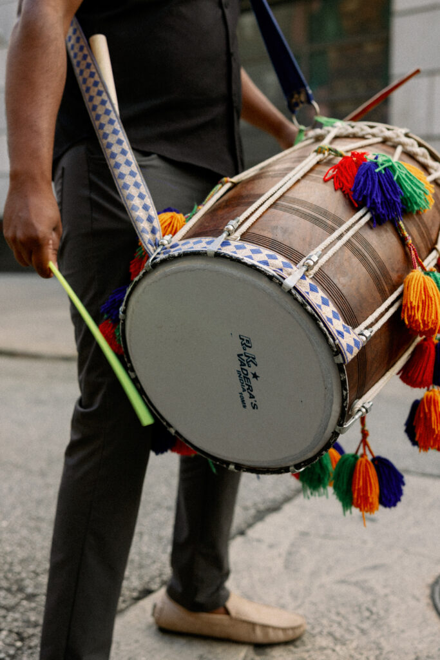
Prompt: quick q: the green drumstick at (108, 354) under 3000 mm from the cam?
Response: yes

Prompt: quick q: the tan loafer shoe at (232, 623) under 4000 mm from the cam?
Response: yes

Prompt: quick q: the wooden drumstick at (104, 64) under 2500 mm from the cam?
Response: yes

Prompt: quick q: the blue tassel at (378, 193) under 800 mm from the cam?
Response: no

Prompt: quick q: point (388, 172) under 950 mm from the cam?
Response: no

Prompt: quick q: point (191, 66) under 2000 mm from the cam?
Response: yes

